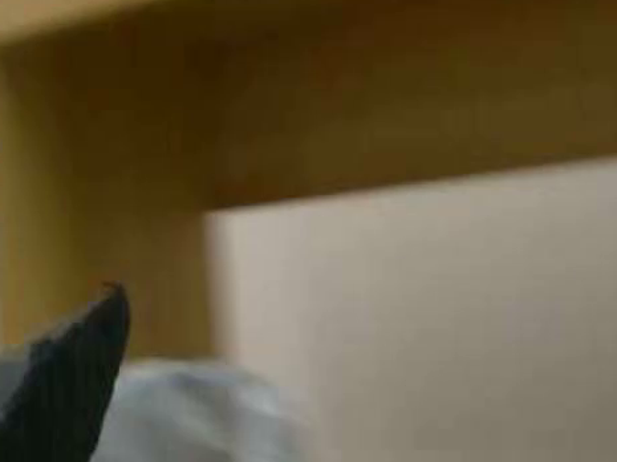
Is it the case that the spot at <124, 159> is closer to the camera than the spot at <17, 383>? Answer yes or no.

No.

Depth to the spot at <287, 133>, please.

32.5 inches.

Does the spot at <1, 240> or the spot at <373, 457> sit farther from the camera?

The spot at <373, 457>.

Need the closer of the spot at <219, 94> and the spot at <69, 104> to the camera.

The spot at <69, 104>.

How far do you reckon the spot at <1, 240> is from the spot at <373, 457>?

29.9 inches.

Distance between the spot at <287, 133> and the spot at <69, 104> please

10.7 inches.

